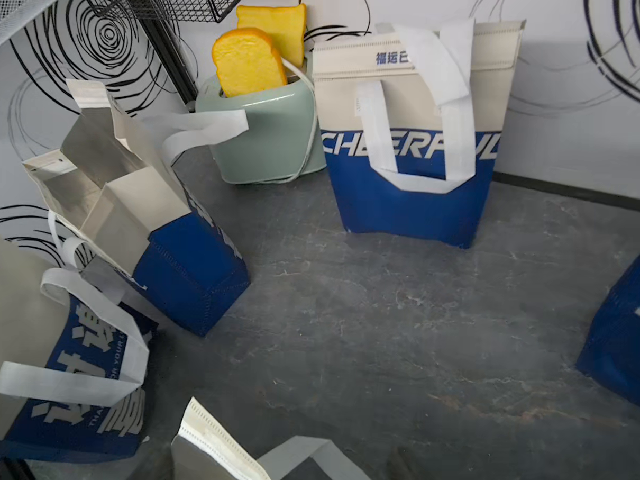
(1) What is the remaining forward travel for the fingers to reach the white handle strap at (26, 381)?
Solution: About 18.8 cm along the axis.
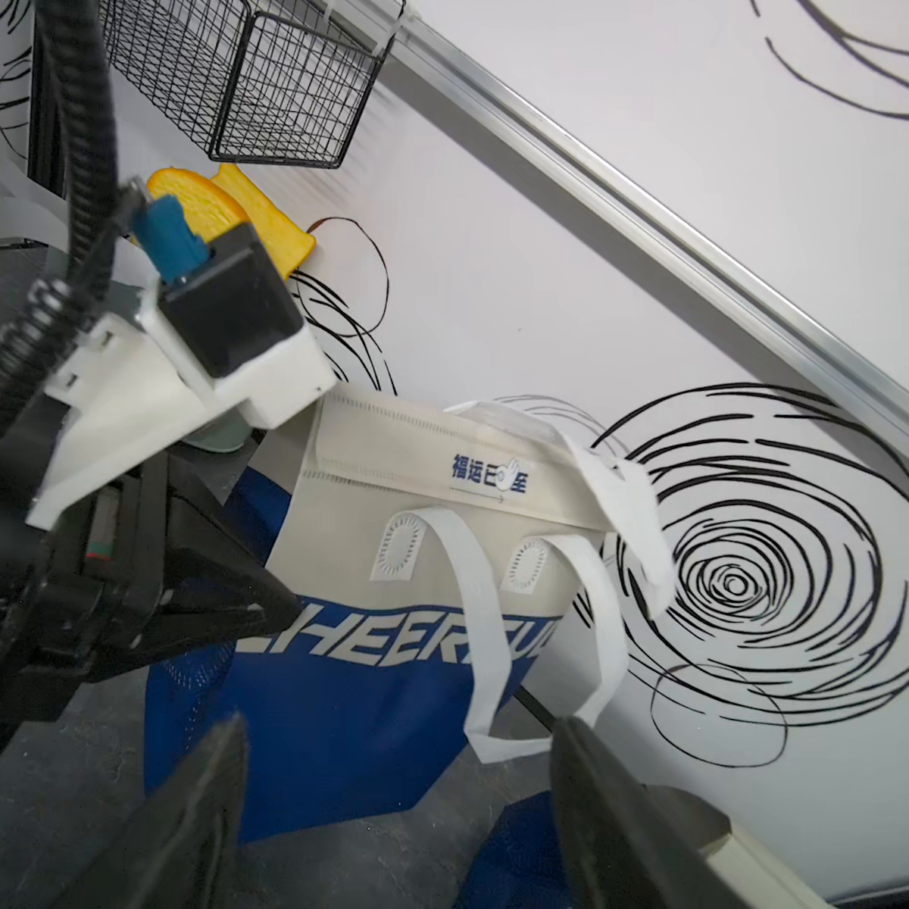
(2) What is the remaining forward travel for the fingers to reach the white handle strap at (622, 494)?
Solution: About 12.8 cm along the axis.
